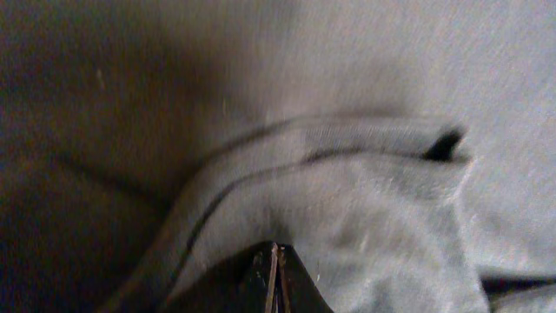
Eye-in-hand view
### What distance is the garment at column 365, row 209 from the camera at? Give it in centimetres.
10.7 centimetres

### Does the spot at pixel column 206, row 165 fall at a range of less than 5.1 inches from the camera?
Yes

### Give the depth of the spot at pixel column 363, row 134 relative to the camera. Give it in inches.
3.9 inches

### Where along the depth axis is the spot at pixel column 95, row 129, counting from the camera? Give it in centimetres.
7.7 centimetres

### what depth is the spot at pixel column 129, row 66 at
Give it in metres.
0.075 metres

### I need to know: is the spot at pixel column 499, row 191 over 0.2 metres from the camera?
No

